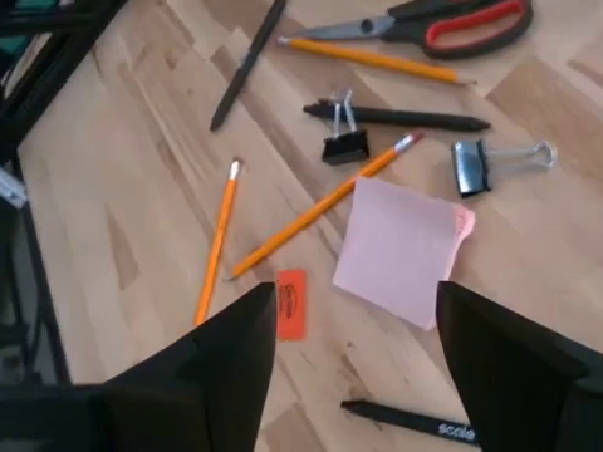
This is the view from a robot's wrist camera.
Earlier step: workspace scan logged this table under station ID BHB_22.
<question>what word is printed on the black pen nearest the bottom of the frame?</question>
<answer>scale</answer>
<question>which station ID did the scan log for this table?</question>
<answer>BHB_22</answer>
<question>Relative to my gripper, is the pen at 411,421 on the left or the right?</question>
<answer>That's right.</answer>
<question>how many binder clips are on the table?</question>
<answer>There are two binder clips on the table.</answer>
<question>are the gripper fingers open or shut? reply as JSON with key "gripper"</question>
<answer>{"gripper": "open"}</answer>
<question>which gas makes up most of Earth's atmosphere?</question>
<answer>nitrogen</answer>
